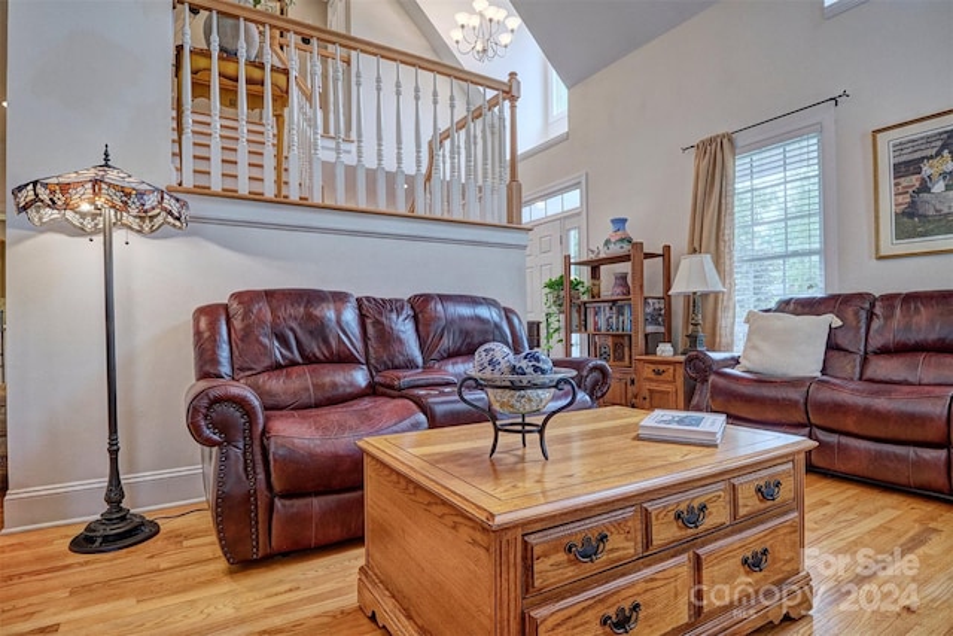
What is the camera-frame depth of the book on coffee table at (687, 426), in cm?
143.9
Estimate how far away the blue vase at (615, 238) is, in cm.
452.5
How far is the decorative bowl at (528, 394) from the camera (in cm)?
127.7
